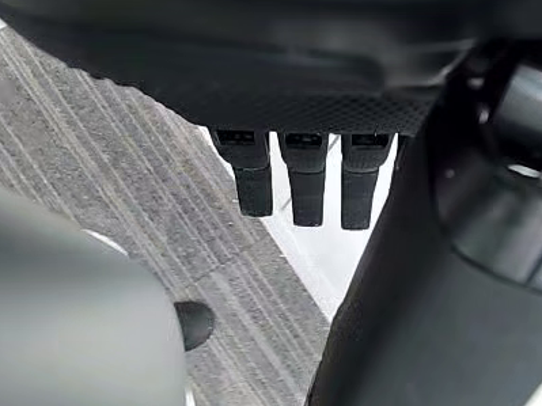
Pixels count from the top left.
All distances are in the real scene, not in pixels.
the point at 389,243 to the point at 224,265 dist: 0.59 m
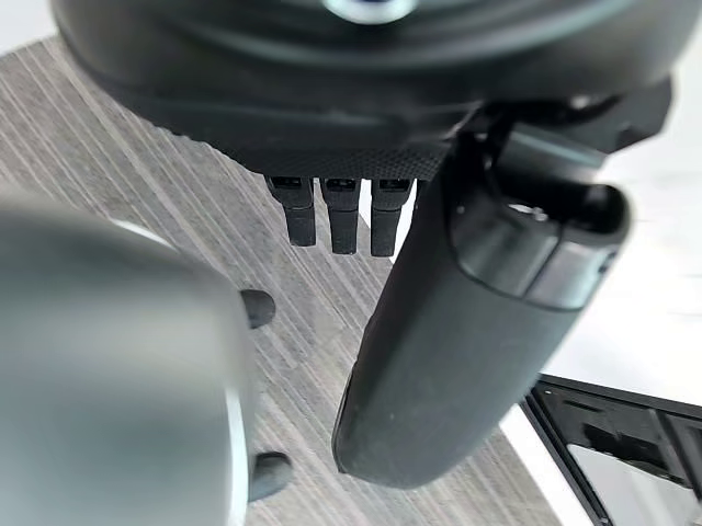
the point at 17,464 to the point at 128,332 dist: 0.04 m
